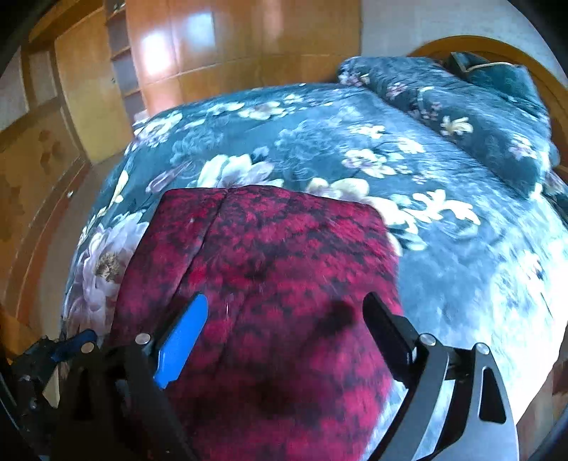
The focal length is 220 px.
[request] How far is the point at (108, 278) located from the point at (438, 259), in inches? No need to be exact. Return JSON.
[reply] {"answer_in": 16}
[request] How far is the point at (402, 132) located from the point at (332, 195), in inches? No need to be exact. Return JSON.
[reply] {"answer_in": 16}
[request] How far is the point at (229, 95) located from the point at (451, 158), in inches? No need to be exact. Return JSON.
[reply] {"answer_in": 33}
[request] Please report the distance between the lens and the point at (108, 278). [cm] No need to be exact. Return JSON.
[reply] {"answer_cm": 22}
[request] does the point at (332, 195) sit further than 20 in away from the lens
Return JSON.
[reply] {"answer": false}
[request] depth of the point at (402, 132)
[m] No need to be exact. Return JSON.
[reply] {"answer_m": 0.49}
